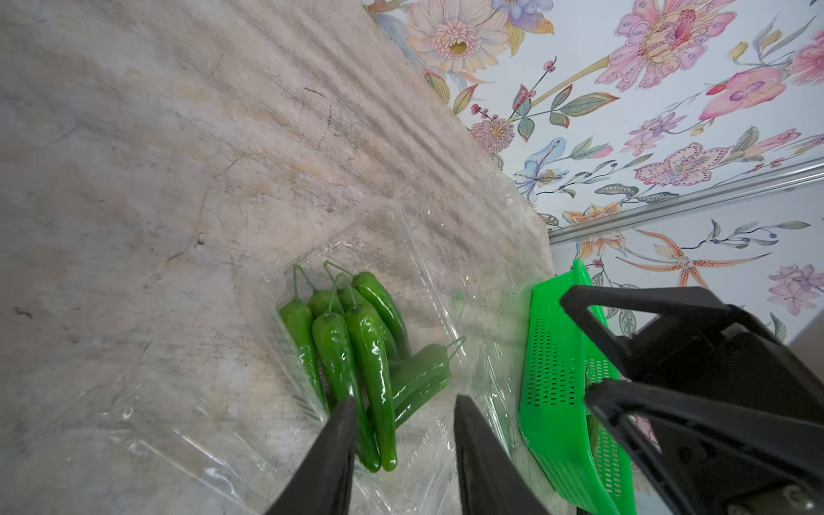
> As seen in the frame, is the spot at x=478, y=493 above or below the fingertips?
Below
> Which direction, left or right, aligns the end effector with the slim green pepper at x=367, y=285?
Left
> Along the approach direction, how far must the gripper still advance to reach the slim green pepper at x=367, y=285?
Around 0.119 m
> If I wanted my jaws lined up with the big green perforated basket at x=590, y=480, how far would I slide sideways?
0.221 m to the right
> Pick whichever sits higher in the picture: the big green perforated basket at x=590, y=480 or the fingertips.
The fingertips
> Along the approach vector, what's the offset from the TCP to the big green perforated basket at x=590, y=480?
Around 0.132 m
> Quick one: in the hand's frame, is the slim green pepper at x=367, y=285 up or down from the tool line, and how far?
0.030 m down
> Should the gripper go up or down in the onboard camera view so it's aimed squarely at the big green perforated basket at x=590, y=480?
Down
